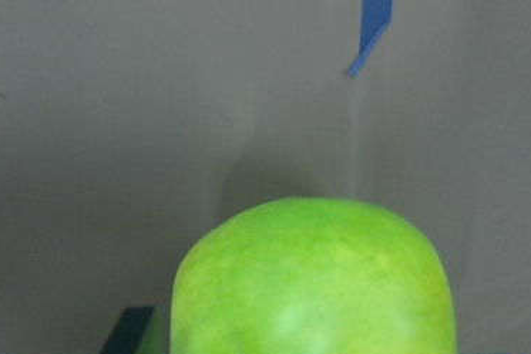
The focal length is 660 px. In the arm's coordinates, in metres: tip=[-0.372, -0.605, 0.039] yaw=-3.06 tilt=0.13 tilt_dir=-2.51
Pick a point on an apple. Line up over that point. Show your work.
Apple: at (316, 307)
Where the gripper would land: (356, 318)
Error right in the picture ≈ -0.011 m
Error up in the picture ≈ 0.006 m
Picture right, in the arm's axes = (cos(yaw), sin(yaw)) = (cos(-3.06), sin(-3.06)) = (-0.997, -0.082)
Picture up, in the arm's axes = (-sin(yaw), cos(yaw)) = (0.082, -0.997)
Move = error right * picture right + error up * picture up = -0.011 * (-0.997, -0.082) + 0.006 * (0.082, -0.997) = (0.011, -0.005) m
Target = tip + move = (-0.372, -0.605) + (0.011, -0.005) = (-0.361, -0.610) m
Distance to move = sqrt(0.011^2 + (-0.005)^2) = 0.012 m
Lined up before the move (within 0.02 m)? 0.012 < 0.02, so yes
